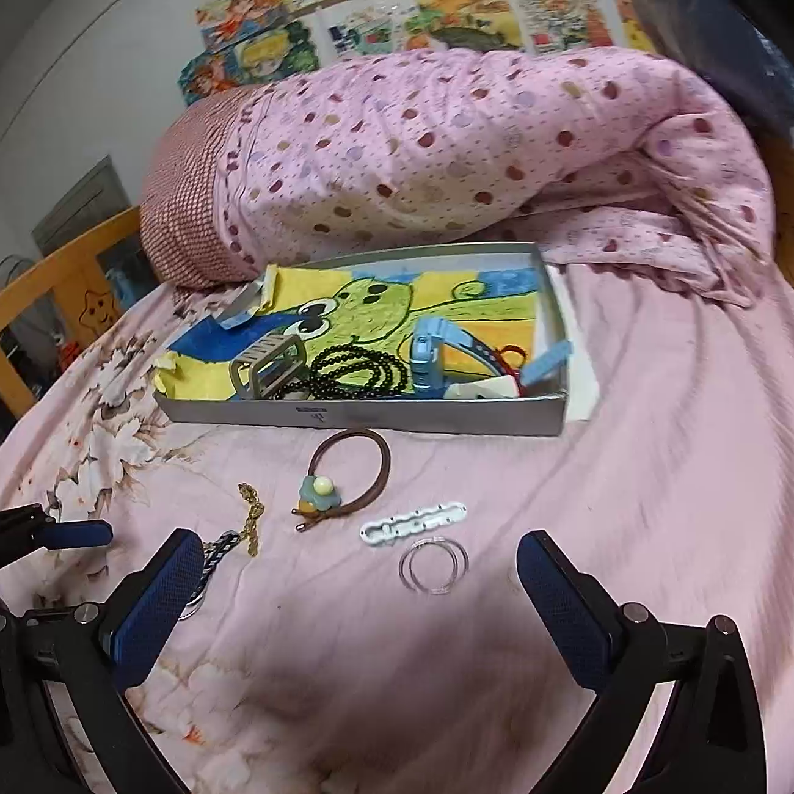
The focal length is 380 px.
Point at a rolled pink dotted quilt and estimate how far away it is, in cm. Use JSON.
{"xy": [458, 147], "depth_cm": 27.1}
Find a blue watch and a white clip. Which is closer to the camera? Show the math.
Blue watch: at (428, 358), depth ≈ 22.1 cm
White clip: at (414, 523), depth ≈ 19.4 cm
Comparison: 19.4 < 22.1
Closer: white clip
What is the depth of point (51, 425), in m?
0.399
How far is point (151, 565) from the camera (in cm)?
8.1
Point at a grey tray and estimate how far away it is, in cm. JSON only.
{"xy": [361, 419], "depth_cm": 24.4}
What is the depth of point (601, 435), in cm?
18.7
